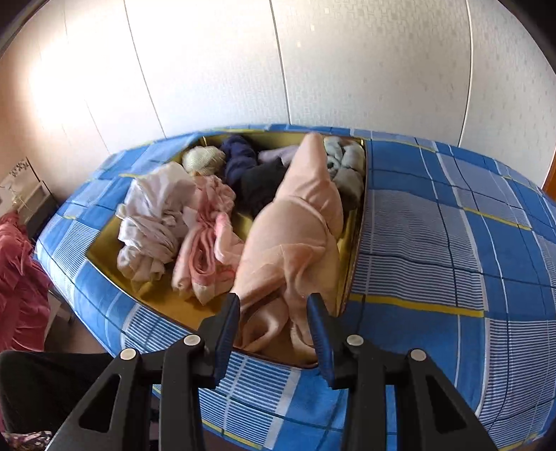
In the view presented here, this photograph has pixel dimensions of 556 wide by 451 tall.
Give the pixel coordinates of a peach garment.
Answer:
(295, 234)

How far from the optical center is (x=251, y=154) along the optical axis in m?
0.304

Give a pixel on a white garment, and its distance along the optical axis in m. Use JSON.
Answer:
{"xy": [153, 224], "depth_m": 0.203}

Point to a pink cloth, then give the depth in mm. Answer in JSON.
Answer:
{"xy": [207, 249], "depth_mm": 187}

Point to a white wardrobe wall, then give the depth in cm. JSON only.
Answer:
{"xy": [278, 64], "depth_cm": 38.2}

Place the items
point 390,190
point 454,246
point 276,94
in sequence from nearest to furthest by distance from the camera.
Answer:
point 454,246
point 390,190
point 276,94

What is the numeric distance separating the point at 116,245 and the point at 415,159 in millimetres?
495

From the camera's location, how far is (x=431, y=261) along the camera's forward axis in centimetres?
19.0

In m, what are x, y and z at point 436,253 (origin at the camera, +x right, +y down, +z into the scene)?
(0.176, 0.028, 0.196)

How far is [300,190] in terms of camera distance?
0.568 ft

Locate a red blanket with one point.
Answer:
[15,277]

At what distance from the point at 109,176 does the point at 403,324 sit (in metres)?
0.731

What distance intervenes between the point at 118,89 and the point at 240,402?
879 mm

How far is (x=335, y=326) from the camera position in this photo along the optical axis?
0.084m

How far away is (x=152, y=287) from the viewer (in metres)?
0.217

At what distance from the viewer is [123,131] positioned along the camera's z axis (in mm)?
615

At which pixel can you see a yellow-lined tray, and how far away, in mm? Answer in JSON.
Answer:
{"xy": [107, 249], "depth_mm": 229}

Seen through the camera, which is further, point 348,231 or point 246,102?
point 246,102

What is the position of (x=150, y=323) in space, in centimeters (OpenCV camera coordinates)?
(-13.1, 9.9, 18.1)

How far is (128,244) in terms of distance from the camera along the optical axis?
19.0 cm

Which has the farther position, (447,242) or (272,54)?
(272,54)

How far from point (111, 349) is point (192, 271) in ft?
0.540

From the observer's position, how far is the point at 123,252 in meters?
0.189
